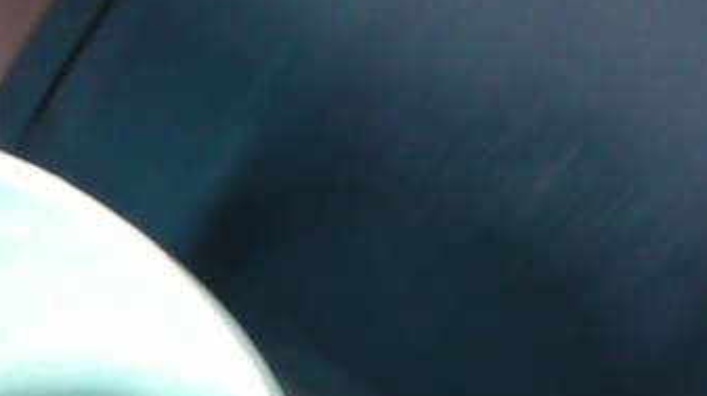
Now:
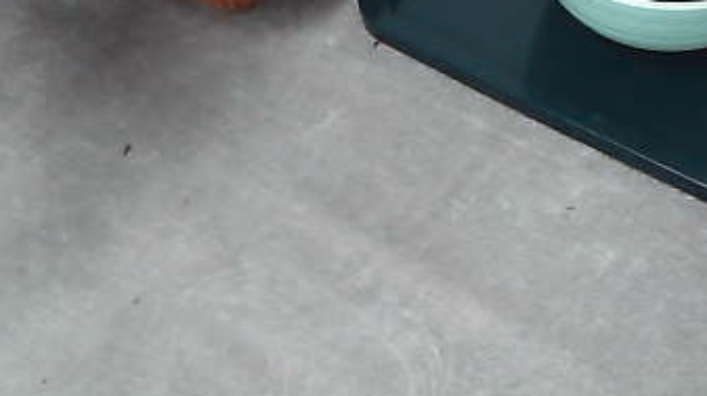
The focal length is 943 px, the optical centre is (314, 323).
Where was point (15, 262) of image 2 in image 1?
out of view
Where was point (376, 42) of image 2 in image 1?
hidden
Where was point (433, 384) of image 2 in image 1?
out of view
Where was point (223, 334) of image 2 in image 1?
out of view
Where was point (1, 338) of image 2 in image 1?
out of view
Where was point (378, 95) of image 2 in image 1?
hidden
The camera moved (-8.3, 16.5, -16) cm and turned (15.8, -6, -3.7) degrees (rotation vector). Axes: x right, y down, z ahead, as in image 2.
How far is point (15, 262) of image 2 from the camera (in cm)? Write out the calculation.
Same point in image 1: out of view, so can't triangulate
Depth ≈ 42.0 cm
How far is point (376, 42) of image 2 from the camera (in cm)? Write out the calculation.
Same point in image 1: hidden, so can't triangulate
Depth ≈ 42.0 cm
